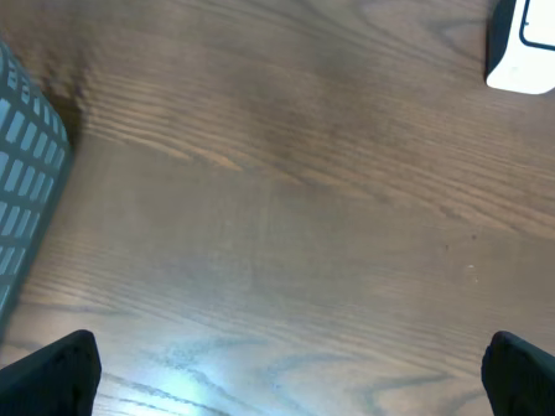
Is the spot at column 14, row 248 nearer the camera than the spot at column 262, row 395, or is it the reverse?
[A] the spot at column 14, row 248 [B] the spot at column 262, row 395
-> A
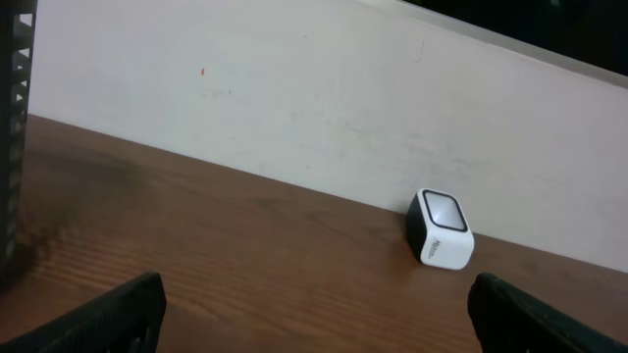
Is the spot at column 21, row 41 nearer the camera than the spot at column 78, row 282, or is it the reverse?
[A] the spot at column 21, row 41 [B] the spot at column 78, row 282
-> A
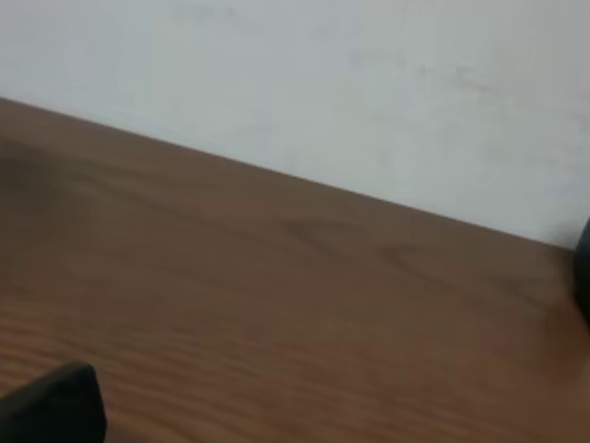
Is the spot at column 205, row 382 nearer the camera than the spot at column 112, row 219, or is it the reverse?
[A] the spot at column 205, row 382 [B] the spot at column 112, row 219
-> A
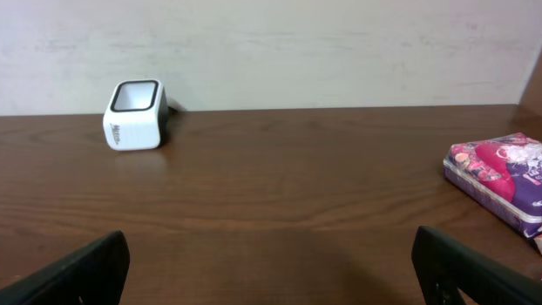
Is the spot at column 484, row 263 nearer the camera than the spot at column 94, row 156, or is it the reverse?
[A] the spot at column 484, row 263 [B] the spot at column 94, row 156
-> A
